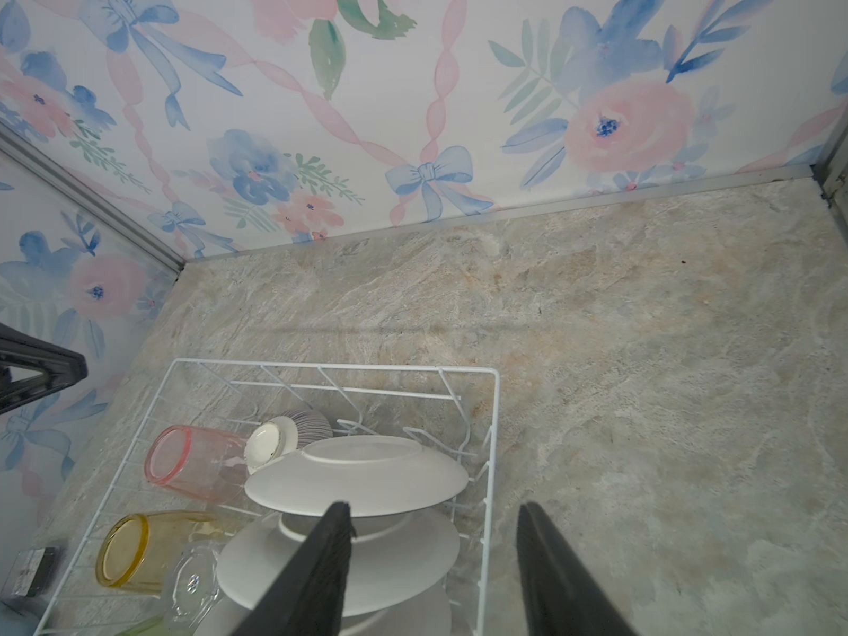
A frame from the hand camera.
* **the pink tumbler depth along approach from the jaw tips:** 237 mm
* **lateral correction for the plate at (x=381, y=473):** left
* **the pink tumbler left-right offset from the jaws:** 269 mm to the left
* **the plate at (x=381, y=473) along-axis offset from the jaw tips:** 137 mm
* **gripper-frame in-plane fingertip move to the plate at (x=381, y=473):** 38 mm to the left / 140 mm down
